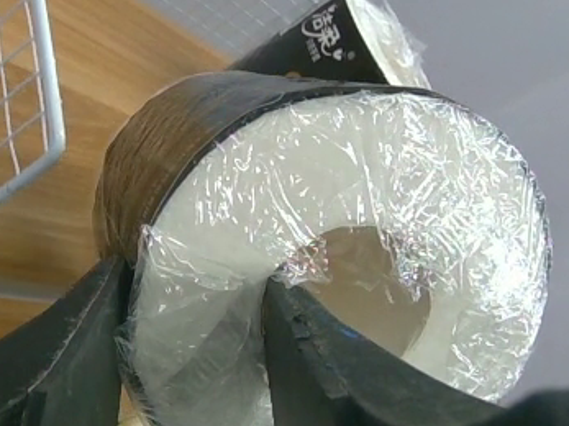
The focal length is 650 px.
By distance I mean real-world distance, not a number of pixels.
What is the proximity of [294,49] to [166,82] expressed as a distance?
2.80 inches

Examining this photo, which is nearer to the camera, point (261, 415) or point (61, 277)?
point (261, 415)

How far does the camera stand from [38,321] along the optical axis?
100 mm

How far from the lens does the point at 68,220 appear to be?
0.762 ft

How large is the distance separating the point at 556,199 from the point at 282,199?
0.76 m

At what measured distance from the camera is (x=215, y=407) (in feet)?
0.44

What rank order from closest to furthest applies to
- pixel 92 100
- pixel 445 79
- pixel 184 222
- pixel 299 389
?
pixel 299 389 < pixel 184 222 < pixel 92 100 < pixel 445 79

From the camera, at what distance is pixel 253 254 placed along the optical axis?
5.09 inches

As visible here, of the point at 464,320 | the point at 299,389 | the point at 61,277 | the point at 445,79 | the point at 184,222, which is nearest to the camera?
the point at 299,389

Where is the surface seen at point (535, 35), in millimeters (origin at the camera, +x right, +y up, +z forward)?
(270, 194, 733)

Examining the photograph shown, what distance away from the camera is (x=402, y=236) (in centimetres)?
13.9

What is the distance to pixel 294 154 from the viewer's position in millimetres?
130

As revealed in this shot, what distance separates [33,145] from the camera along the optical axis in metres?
0.16

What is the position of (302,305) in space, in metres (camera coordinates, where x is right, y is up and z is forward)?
(0.003, -0.016, 0.115)

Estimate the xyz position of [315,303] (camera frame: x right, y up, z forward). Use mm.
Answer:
(5, -16, 117)

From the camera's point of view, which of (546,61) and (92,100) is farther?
(546,61)

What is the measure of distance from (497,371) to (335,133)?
67mm

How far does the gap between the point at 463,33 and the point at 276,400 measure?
64.5 cm

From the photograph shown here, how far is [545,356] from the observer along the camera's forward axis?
0.80 metres

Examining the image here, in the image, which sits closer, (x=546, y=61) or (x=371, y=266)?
(x=371, y=266)

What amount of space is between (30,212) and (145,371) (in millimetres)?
114

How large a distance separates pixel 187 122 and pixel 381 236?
0.05 metres

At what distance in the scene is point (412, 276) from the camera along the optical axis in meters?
0.14
